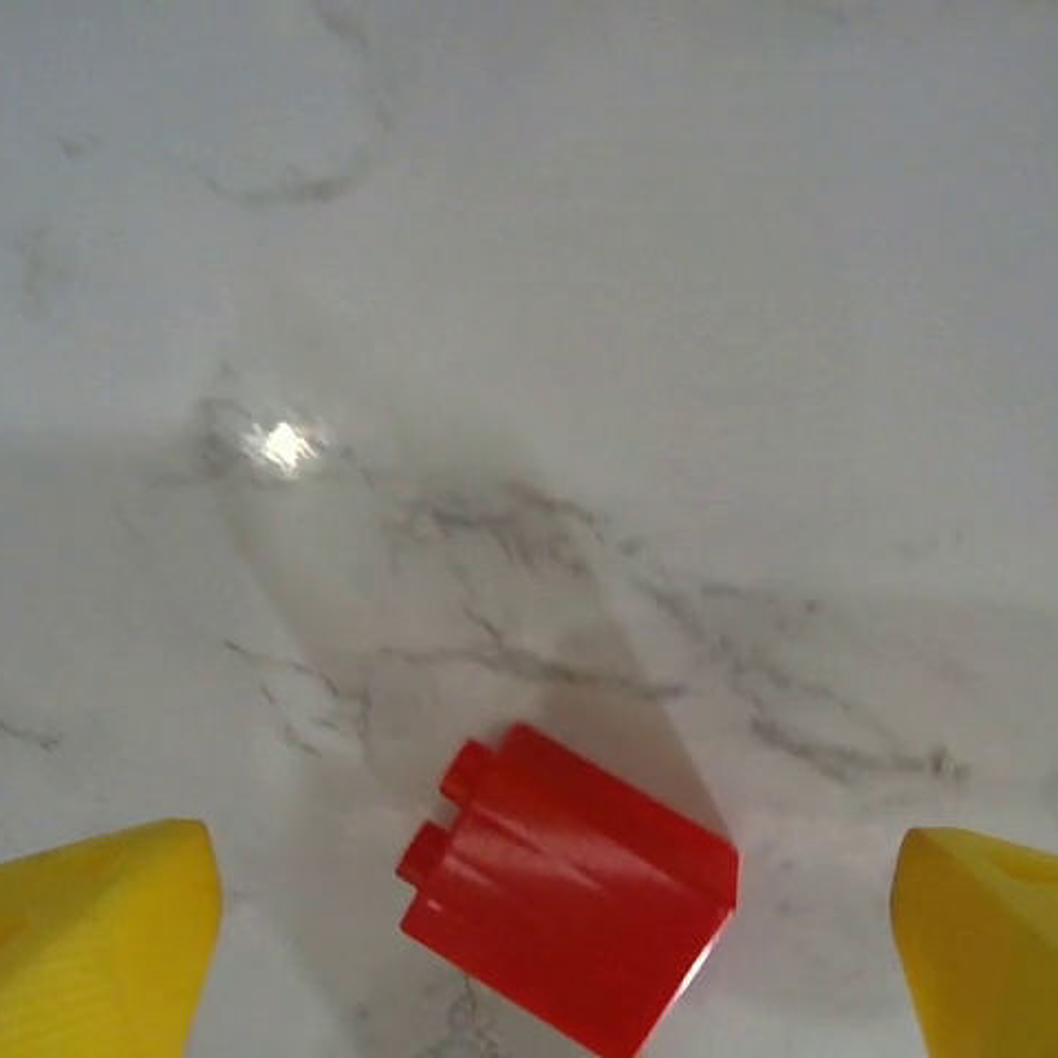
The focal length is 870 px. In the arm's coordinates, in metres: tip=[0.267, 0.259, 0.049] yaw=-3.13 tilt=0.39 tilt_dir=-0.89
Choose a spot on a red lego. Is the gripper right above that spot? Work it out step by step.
Red lego: at (569, 887)
Spot straight below the gripper: (619, 746)
Error right in the image ~ -0.003 m
Error up in the image ~ -0.015 m
Image right, in the arm's axes = (cos(yaw), sin(yaw)) = (cos(-3.13), sin(-3.13)) = (-1.000, -0.012)
Image up, in the arm's axes = (-sin(yaw), cos(yaw)) = (0.012, -1.000)
Move = error right * image right + error up * image up = -0.003 * (-1.000, -0.012) + (-0.015) * (0.012, -1.000) = (0.003, 0.015) m
New position = tip + move = (0.267, 0.259) + (0.003, 0.015) = (0.270, 0.274) m
Length of the move = sqrt(0.003**2 + 0.015**2) = 0.015 m
Lined up (within 0.02 m)? 0.015 < 0.02, so yes
